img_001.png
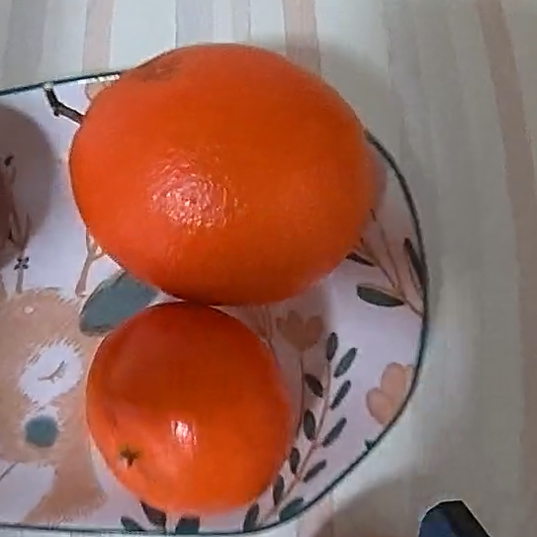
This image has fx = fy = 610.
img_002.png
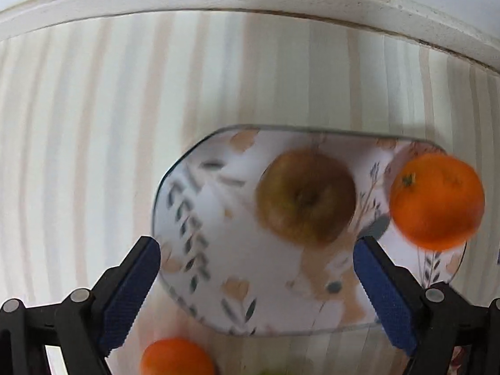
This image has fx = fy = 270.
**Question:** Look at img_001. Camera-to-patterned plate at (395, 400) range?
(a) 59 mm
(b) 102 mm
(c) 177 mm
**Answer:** (c)

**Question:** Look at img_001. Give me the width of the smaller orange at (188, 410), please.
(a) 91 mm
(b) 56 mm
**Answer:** (b)

